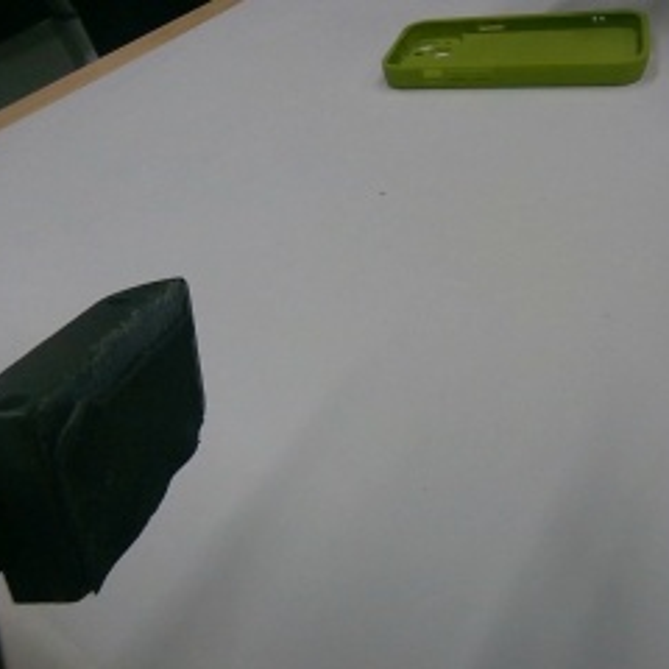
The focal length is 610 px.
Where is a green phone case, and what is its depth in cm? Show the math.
Position in the image: (553, 62)
Edges: (388, 52), (647, 47)
Size in pixels = sqrt((647 - 388)^2 + (52 - 47)^2) = 259 px
Actual size: about 16.0 cm
Distance from the camera = focal length * actual size / size in pixels = 610 * 16.0 / 259 = 37.7 cm
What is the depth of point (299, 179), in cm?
30.8
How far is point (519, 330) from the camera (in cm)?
21.5
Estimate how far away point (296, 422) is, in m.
0.199
